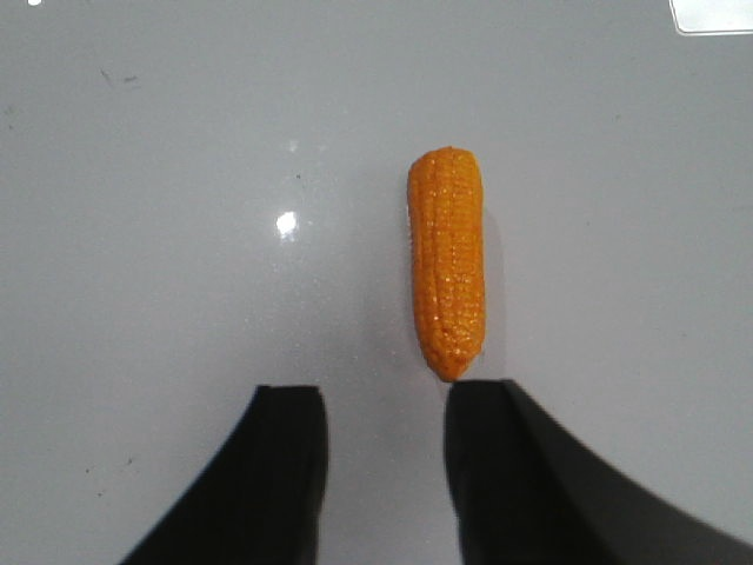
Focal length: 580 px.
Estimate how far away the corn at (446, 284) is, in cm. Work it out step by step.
Actual size ≈ 13.0 cm
Edges: (444, 148), (449, 380)
Size in the image = √((449 - 444)² + (380 - 148)²) = 232 px
Depth = focal length × actual size / size in the image = 580 × 13.0 / 232 = 32.5 cm
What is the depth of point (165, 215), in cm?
38.0
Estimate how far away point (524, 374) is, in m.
0.315
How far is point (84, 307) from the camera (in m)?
0.357
